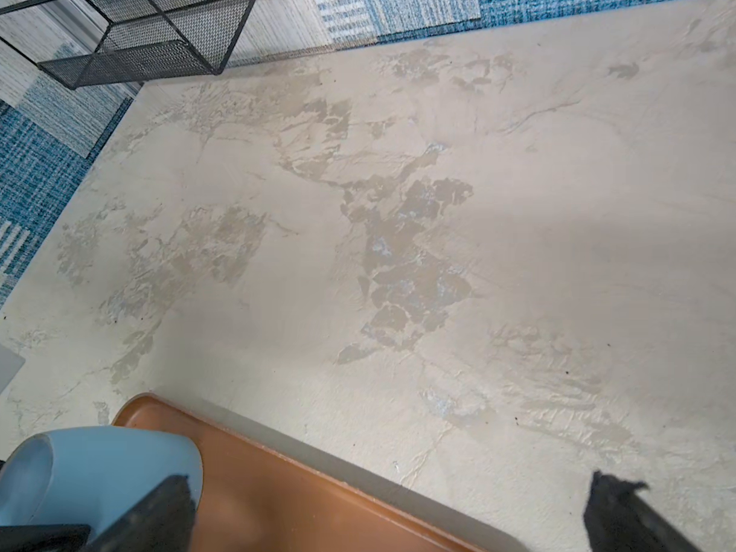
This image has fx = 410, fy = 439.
Taking the point at [58, 308] as the closer one, how much farther is the point at [3, 214] in inches? A rough figure will do.
5
Taking the point at [500, 395] as the closer one, how much farther is the point at [640, 6] in inches? A rough figure will do.
3
Taking the point at [75, 489] as the closer one, how much farther is the point at [279, 211] in inches? A rough figure will do.
7
Give me the depth of the point at [264, 331]. Use inches. A rough figure will do.
15
Q: distance between the point at [3, 214] and the point at [264, 331] in inches? A rough figure will do.
22
Any idea how far the point at [500, 395] is from the point at [640, 6] in inches? A rough figure will do.
13
